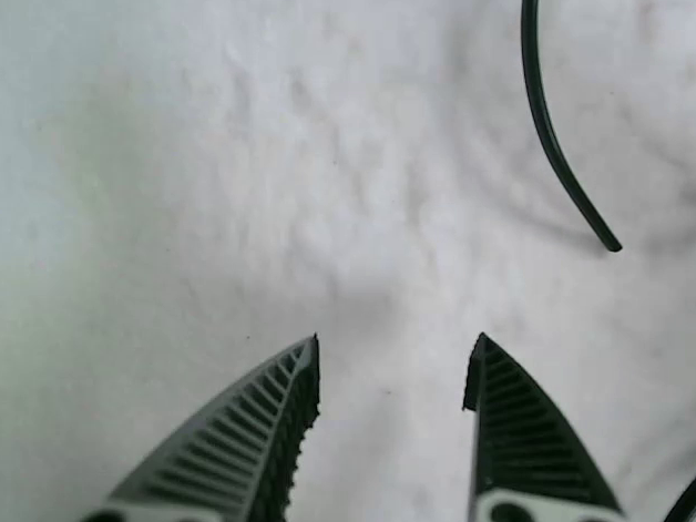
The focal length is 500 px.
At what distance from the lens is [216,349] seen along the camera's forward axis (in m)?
0.172

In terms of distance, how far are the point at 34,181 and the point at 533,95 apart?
177mm

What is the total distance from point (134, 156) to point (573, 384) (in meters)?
0.166

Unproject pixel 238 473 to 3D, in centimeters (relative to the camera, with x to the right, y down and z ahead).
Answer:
(-1.8, 3.5, 8.4)

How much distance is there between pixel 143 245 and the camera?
0.588ft

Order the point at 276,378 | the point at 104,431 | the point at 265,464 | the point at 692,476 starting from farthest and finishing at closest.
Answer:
1. the point at 104,431
2. the point at 692,476
3. the point at 276,378
4. the point at 265,464

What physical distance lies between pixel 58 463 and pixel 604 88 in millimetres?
223

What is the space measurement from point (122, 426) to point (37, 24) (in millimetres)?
156

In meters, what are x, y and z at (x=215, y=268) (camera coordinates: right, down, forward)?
(-0.046, 0.003, 0.173)

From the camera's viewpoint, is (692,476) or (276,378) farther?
(692,476)

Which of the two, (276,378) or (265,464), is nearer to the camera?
(265,464)

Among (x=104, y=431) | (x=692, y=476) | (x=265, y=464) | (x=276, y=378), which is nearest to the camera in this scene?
(x=265, y=464)

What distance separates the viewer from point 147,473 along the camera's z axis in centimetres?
8.3

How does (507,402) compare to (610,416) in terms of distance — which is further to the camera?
(610,416)

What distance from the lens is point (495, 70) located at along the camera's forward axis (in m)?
0.160

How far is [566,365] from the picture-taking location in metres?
0.151

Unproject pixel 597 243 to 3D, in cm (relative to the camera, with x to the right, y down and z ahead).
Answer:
(7.5, -0.5, 15.1)

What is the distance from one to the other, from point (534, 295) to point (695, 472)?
6.7 centimetres

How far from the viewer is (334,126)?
16.9 cm

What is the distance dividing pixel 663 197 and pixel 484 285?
5.7 cm

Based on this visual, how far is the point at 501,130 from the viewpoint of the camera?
0.519 ft

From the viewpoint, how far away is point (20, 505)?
7.19 inches

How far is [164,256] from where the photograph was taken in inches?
6.99
